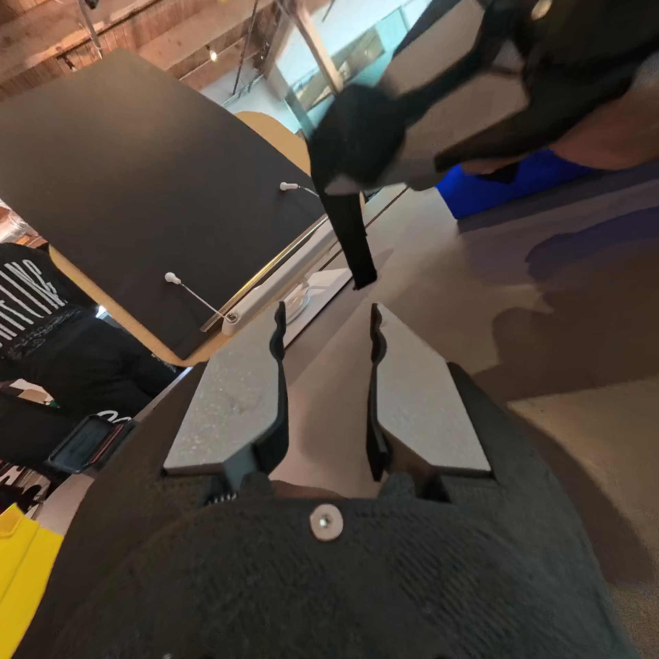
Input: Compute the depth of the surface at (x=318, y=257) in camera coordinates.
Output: About 352 mm
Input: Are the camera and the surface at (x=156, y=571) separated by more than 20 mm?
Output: Yep
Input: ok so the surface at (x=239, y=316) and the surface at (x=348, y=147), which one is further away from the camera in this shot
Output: The surface at (x=239, y=316)
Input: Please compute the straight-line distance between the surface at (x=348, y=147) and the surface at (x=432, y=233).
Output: About 273 mm
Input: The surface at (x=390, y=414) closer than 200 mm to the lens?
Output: Yep
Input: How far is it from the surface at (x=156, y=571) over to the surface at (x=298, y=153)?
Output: About 457 mm
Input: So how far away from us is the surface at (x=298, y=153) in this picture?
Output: About 396 mm
